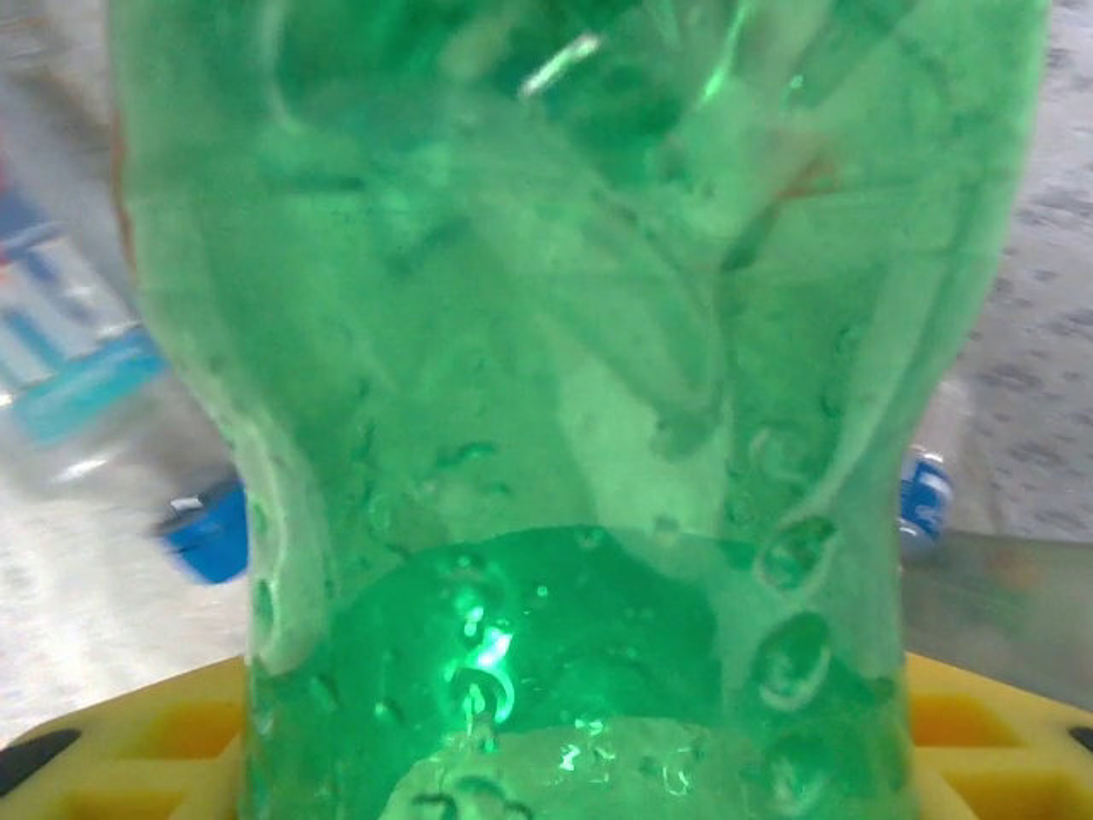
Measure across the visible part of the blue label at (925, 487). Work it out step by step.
True span ≈ 4.8 cm
Opposite edges: (915, 529), (933, 461)
Apparent span = √((933 − 915)² + (529 − 461)²) = 70 px
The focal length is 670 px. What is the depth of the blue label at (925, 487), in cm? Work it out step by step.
Distance = focal length × true span / apparent span = 670 × 4.8 / 70 = 45.9 cm
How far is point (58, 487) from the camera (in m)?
0.191
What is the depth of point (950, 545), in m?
0.476
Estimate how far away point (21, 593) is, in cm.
18.6
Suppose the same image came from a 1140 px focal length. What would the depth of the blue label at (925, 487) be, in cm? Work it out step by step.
Distance = focal length × true span / apparent span = 1140 × 4.8 / 70 = 78.2 cm
